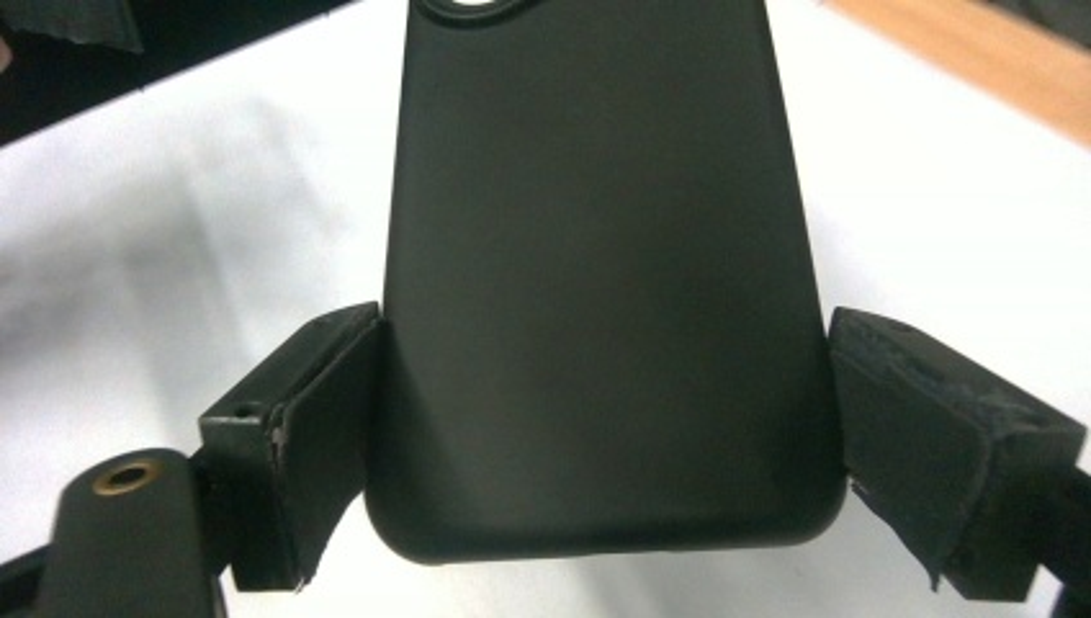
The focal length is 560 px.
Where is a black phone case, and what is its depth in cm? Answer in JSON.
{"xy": [603, 418], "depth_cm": 8.4}
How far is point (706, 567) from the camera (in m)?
0.18
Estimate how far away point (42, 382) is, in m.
0.24
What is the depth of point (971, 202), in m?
0.25
